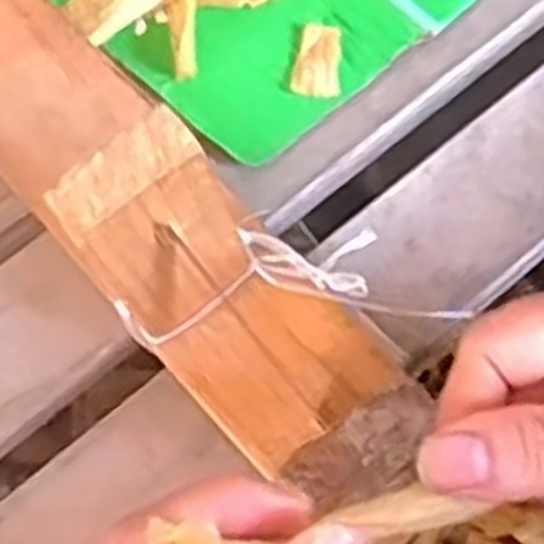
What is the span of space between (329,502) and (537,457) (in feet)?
0.321

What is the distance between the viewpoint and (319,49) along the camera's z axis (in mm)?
432

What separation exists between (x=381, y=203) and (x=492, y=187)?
0.149ft

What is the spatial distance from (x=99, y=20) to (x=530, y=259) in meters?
0.199

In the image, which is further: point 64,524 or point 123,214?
point 64,524

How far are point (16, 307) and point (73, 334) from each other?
0.026 metres

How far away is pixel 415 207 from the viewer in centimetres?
42.2

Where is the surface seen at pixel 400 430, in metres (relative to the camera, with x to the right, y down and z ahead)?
(0.042, 0.052, 0.357)

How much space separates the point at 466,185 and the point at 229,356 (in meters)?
0.120

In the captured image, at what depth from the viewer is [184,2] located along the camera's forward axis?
439mm

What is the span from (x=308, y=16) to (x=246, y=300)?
13.0 cm

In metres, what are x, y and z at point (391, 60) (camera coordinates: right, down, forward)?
(0.048, -0.085, 0.433)

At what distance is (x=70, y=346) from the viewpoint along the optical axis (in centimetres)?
40.9

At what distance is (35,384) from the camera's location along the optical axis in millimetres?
405

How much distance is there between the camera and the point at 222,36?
437mm

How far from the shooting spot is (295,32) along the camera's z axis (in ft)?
1.440

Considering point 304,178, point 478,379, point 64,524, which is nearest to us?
point 478,379

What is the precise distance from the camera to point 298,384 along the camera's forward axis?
1.230 feet

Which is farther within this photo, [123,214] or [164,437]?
[164,437]

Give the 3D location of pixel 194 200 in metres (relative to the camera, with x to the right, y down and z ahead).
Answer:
(-0.022, -0.021, 0.316)

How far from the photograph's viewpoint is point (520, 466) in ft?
0.890

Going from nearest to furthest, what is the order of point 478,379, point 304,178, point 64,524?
point 478,379, point 64,524, point 304,178

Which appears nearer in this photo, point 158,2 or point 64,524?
point 64,524
